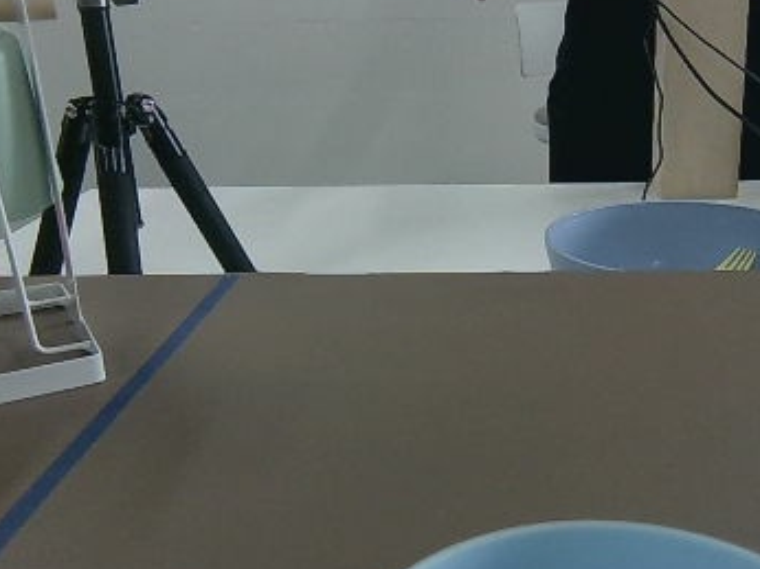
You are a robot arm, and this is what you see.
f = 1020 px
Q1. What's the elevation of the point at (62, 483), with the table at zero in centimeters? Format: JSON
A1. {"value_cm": 0.0}

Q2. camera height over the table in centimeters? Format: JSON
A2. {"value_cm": 20.0}

